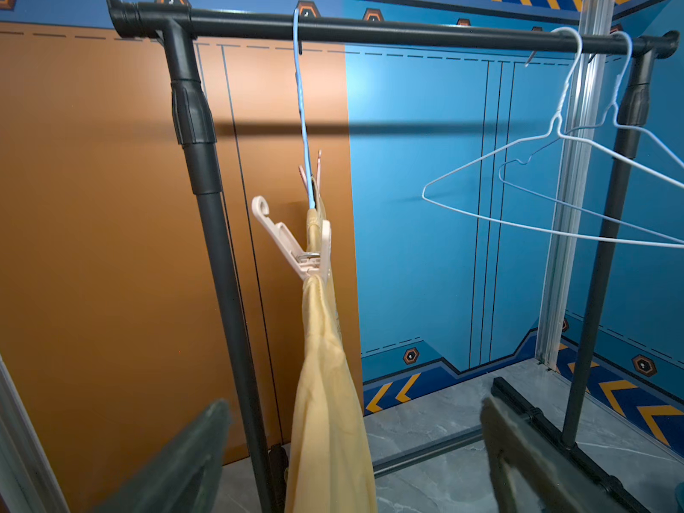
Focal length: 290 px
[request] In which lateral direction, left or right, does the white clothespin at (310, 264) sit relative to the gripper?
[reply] Left
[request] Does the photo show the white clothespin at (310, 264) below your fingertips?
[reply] No
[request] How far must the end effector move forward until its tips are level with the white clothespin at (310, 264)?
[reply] 9.5cm
